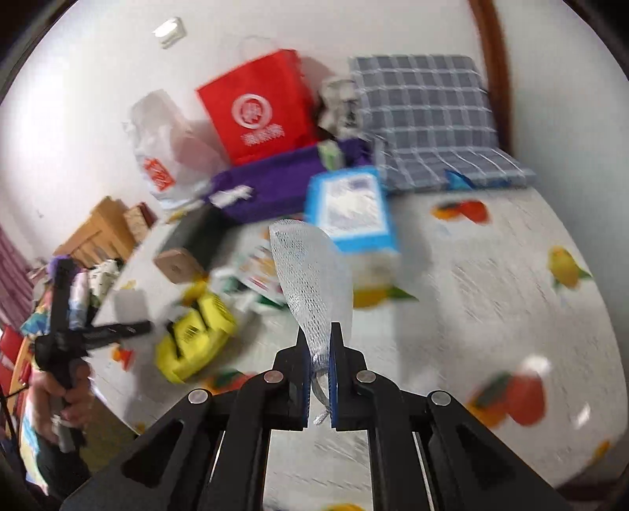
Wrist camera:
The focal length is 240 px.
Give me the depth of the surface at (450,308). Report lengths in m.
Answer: 0.20 meters
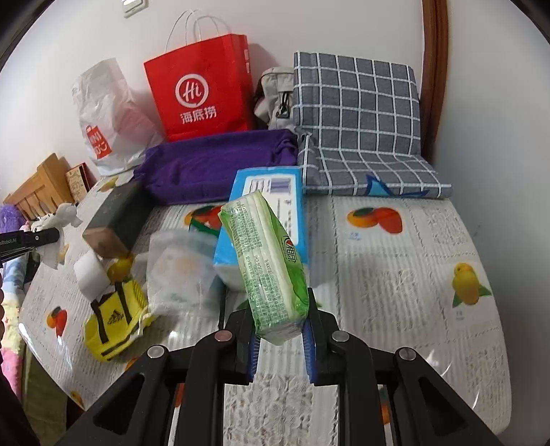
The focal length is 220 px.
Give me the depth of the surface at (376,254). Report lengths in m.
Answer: 0.25 meters
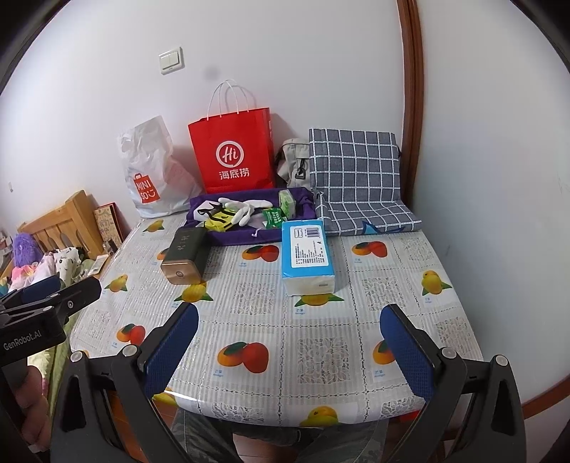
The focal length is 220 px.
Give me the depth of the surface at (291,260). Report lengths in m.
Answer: 0.39 meters
